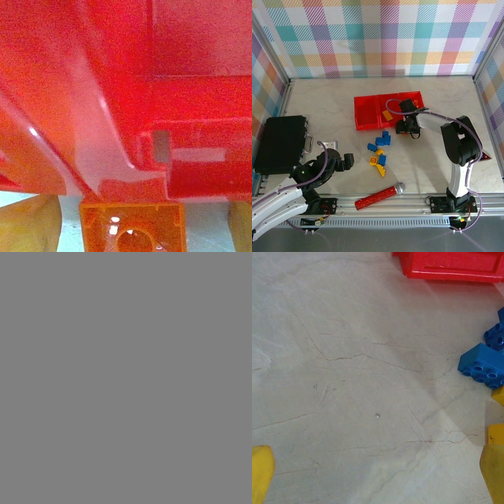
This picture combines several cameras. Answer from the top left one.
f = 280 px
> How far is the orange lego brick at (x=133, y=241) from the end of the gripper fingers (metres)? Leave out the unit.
0.011
